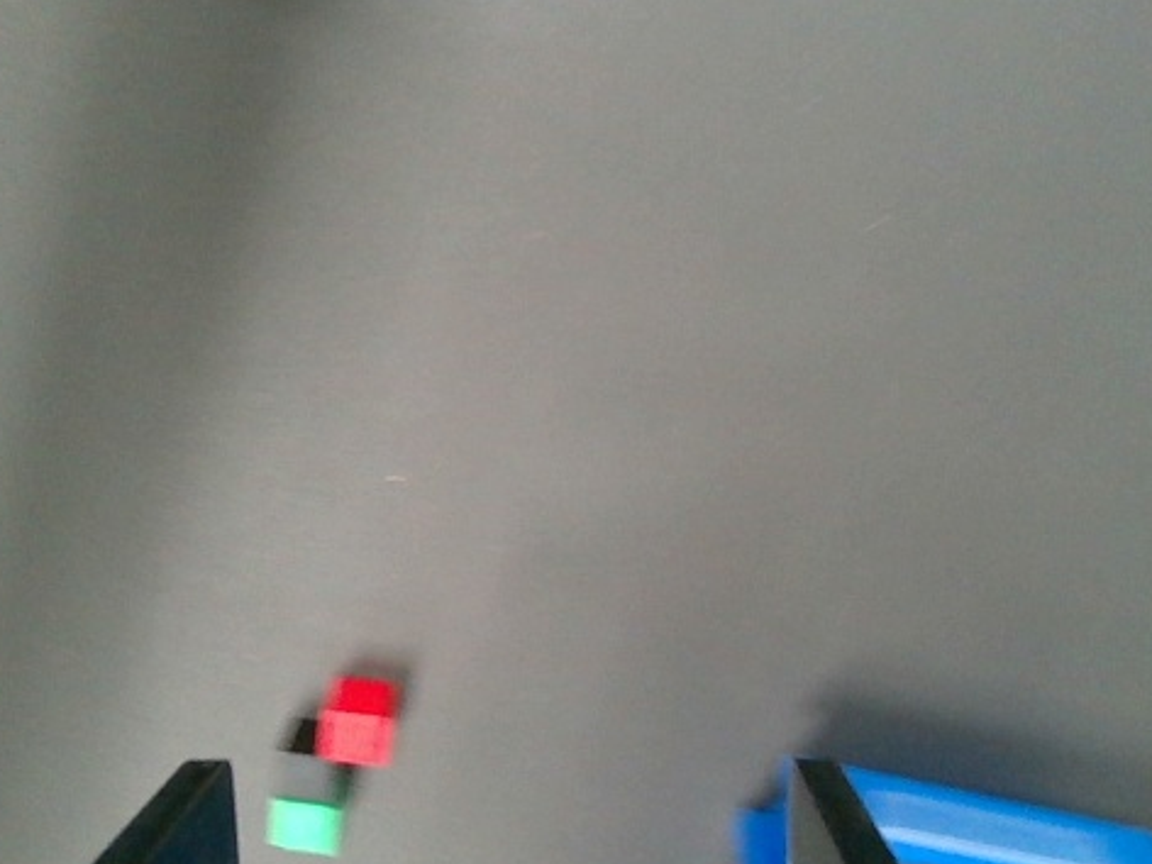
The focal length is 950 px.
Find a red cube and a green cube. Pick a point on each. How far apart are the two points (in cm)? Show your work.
Red cube: at (357, 730), depth ≈ 55.1 cm
Green cube: at (301, 823), depth ≈ 56.9 cm
Gap in the image plane ≈ 7.2 cm
Depth gap = 56.9 − 55.1 = 1.8 cm
Straight-line distance = √(gap in the image plane² + depth gap²) = √(7.2² + 1.8²) = 7.4 cm
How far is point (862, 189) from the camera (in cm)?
48.4
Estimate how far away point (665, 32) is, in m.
0.455
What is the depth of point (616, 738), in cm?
59.3
